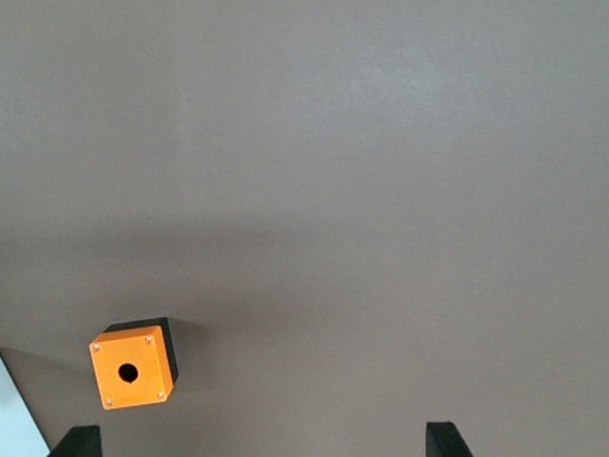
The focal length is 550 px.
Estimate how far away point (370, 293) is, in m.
0.644
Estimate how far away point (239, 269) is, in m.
0.641
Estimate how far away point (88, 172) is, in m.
0.624
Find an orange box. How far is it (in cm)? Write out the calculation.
Location: (134, 363)
Edges: (126, 323), (142, 403)
Span in the image = √((142 − 126)² + (403 − 323)²) = 82 px
Real span ≈ 9.1 cm
Depth = focal length × real span / span in the image = 550 × 9.1 / 82 = 61.0 cm
